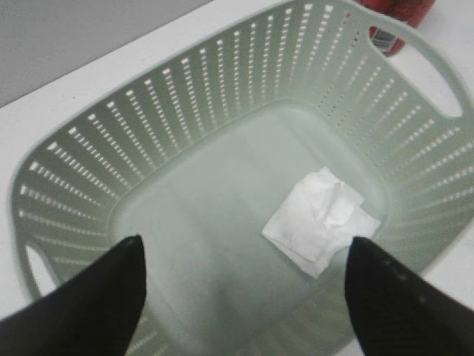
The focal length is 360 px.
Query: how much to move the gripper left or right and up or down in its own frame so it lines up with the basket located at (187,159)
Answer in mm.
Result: left by 57 millimeters, down by 47 millimeters
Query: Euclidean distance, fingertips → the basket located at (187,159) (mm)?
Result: 255 millimeters
